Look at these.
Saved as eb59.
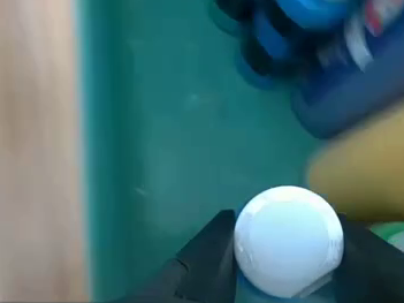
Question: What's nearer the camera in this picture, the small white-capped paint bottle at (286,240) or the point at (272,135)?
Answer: The small white-capped paint bottle at (286,240) is nearer the lens.

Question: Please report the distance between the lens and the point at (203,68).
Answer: 21.8 centimetres from the camera.

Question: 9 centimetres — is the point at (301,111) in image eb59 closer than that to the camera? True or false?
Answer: false

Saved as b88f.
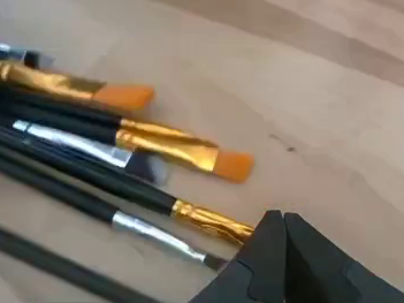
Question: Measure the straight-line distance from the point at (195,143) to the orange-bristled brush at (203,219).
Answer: I'd say 2.6 centimetres.

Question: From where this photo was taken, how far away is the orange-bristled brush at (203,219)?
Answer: Its depth is about 11.2 centimetres.

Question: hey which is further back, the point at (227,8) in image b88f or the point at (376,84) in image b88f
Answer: I'd go with the point at (227,8) in image b88f.

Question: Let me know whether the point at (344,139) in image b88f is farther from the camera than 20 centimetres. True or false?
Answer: false

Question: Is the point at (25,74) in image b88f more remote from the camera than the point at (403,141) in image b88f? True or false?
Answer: true

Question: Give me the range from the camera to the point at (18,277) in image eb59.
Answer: Somewhere near 17.7 centimetres.

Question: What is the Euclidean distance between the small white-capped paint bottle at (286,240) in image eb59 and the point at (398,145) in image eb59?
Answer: Estimated: 7.1 centimetres.

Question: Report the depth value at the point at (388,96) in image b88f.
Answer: Close to 13.0 centimetres.

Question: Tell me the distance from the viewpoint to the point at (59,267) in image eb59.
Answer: Approximately 18.0 centimetres.

